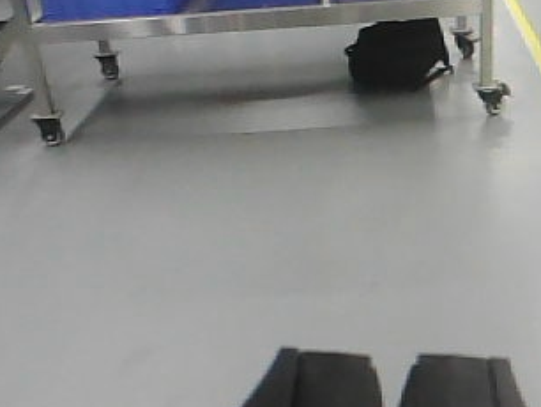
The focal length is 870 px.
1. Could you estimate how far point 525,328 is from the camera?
Approx. 1.67 m.
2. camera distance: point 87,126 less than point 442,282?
No.
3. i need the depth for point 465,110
Approx. 2.78 m.
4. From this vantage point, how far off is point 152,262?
Approx. 2.07 m.
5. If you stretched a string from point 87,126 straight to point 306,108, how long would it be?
Approx. 0.72 m.
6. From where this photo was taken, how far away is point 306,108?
Approx. 2.94 m.
